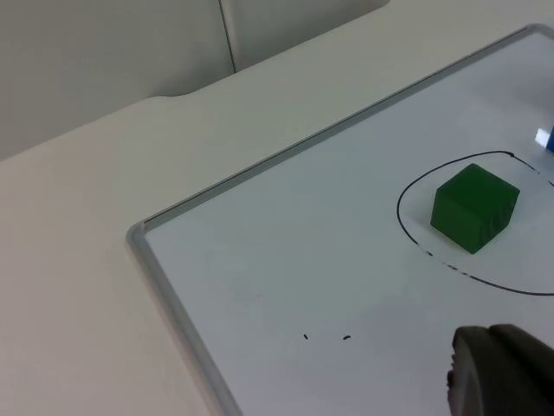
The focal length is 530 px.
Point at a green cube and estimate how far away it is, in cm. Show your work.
Location: (473, 205)
Opposite edges: (450, 238), (494, 175)
Size in pixels = sqrt((494 - 450)^2 + (238 - 175)^2) = 77 px
Actual size ≈ 6.7 cm
Depth = focal length * actual size / size in pixels = 530 * 6.7 / 77 = 46.1 cm
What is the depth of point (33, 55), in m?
0.600
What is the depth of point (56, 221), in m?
0.575
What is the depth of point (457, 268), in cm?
47.2
